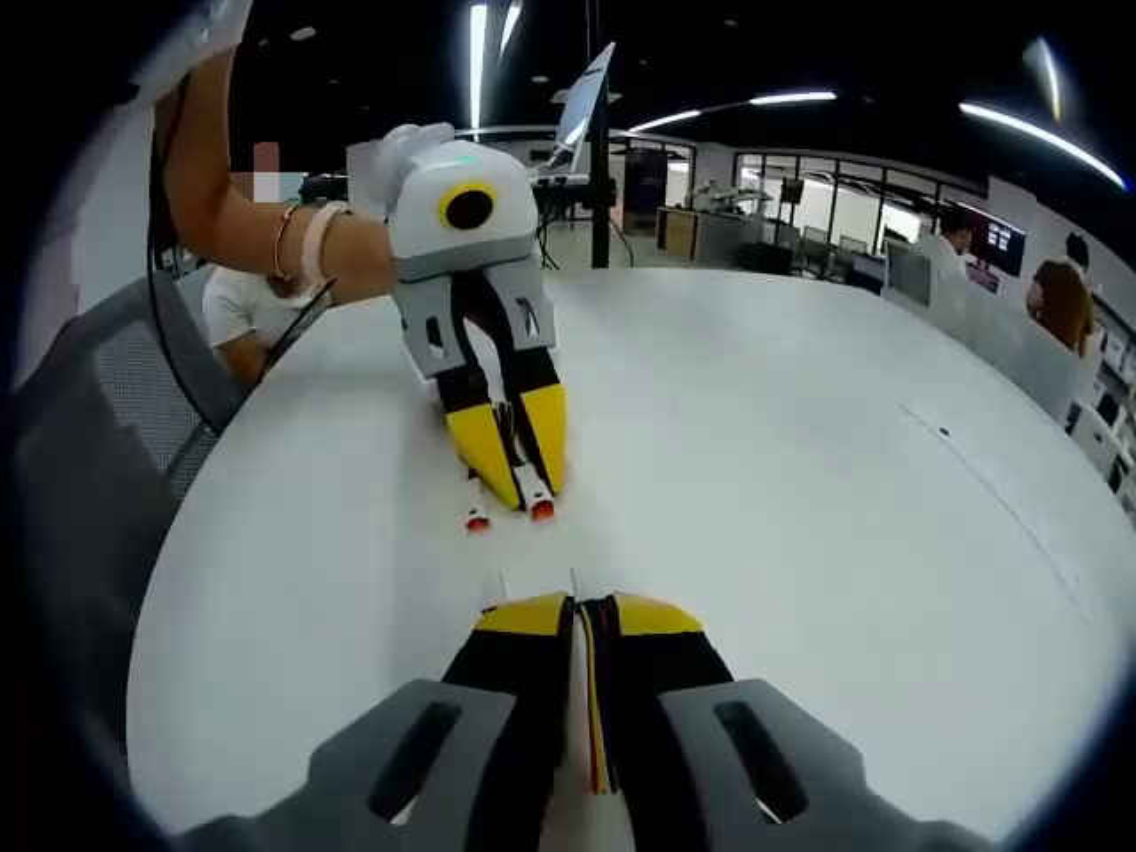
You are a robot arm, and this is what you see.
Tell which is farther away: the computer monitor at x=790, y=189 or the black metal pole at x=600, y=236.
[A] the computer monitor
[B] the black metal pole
[A] the computer monitor
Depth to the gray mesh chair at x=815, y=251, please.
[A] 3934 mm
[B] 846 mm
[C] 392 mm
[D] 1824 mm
[A] 3934 mm
